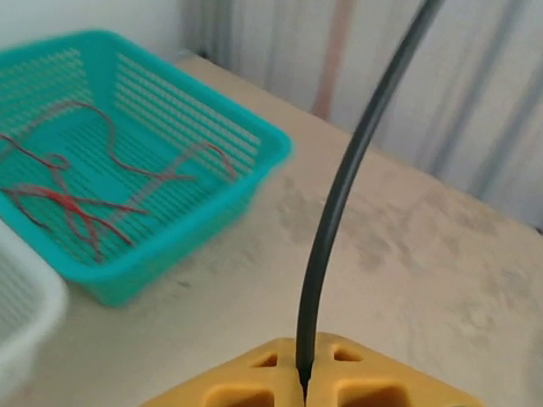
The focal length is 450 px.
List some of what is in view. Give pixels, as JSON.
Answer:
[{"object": "black cable", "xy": [333, 197]}]

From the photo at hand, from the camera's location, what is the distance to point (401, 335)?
447mm

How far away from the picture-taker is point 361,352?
0.269 ft

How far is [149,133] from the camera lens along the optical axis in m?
0.615

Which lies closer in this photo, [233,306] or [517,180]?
[233,306]

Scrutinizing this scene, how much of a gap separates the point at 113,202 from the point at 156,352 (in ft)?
0.643

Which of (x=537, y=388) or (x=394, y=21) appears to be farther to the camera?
(x=394, y=21)

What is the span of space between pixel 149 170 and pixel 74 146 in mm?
107

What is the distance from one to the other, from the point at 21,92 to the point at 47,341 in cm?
32.2

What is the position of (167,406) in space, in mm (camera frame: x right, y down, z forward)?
(-15, 30, 67)

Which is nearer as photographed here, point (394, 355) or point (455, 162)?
point (394, 355)

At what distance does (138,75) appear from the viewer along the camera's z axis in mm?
592

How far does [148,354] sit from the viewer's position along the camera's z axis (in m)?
0.404

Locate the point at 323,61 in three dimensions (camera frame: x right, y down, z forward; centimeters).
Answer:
(8.6, -23.7, 73.4)

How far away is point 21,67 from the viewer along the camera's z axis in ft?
1.802

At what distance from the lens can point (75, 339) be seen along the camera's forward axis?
40.7 cm

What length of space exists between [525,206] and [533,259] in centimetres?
13.1

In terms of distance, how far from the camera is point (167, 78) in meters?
0.561
